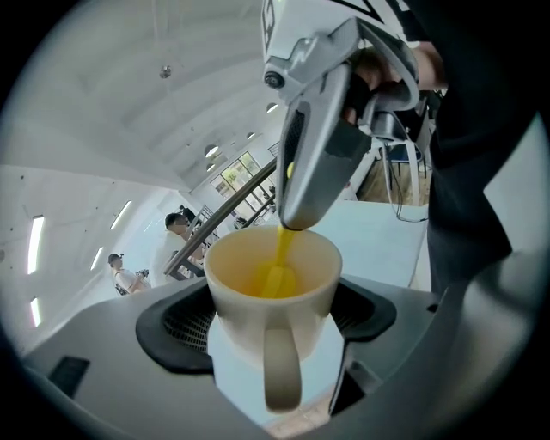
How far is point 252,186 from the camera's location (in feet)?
3.192

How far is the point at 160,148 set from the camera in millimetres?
2983

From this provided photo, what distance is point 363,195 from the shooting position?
4.237ft

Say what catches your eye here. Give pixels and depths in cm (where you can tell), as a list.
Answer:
- pale blue table (381,244): 31.0 cm
- thin yellow brush (281,257)

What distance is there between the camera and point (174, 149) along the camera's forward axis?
3.648 meters

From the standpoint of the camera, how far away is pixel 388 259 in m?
0.272

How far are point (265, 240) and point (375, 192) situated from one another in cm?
159.9

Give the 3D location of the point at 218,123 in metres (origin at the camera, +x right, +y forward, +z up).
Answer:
(-2.152, 4.225, 3.661)

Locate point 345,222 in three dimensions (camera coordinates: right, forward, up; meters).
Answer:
(0.279, 0.465, -0.024)

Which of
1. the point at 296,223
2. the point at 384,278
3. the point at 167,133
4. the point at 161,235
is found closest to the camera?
the point at 296,223

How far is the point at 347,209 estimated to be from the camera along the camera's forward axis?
0.501 metres

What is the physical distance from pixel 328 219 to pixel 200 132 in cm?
550.4

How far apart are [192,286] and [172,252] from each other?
1.332 meters

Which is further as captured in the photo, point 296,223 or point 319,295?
point 296,223

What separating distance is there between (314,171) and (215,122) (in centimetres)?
577.1

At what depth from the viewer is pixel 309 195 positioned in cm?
6.7

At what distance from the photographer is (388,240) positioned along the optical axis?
302 mm
